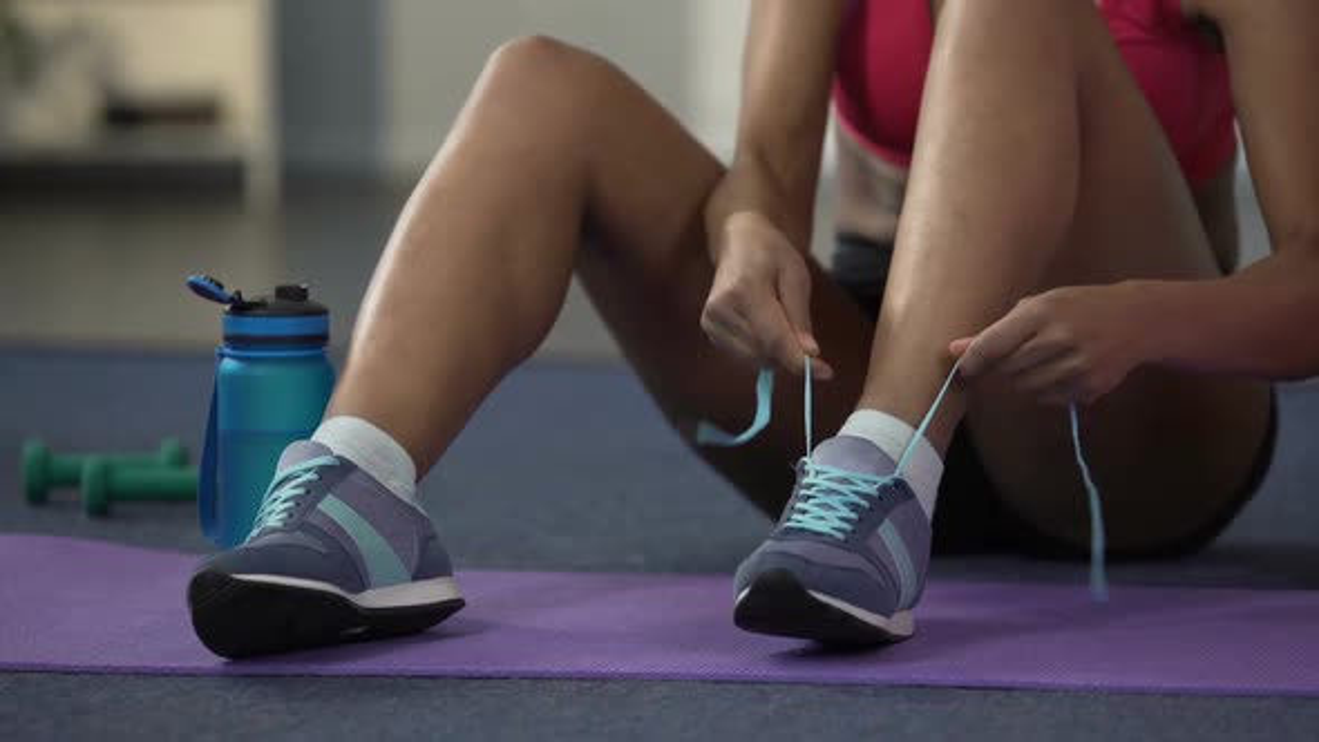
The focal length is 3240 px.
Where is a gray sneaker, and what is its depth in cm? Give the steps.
Position in the image: (323, 566)
Opposite edges: (188, 600), (437, 537)
Span in pixels = √((437 − 188)² + (600 − 537)²) = 257 px
True span ≈ 20.0 cm
Depth = focal length × true span ÷ span in pixels = 3240 × 20.0 ÷ 257 = 252.1 cm
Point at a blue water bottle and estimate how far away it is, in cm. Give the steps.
Position in the image: (258, 398)
Opposite edges: (224, 546), (285, 287)
Span in pixels = √((285 − 224)² + (546 − 287)²) = 266 px
True span ≈ 24.0 cm
Depth = focal length × true span ÷ span in pixels = 3240 × 24.0 ÷ 266 = 292.3 cm
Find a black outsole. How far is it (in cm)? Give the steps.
Position in the image: (293, 617)
Opposite edges: (193, 613), (457, 611)
Span in pixels = √((457 − 193)² + (613 − 611)²) = 264 px
True span ≈ 20.3 cm
Depth = focal length × true span ÷ span in pixels = 3240 × 20.3 ÷ 264 = 249.1 cm
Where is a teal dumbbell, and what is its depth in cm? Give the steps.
Position in the image: (72, 465)
Opposite edges: (23, 474), (186, 452)
Span in pixels = √((186 − 23)² + (474 − 452)²) = 164 px
True span ≈ 17.2 cm
Depth = focal length × true span ÷ span in pixels = 3240 × 17.2 ÷ 164 = 339.8 cm
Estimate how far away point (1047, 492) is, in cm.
289.4
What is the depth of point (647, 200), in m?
2.80
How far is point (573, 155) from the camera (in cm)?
273.0
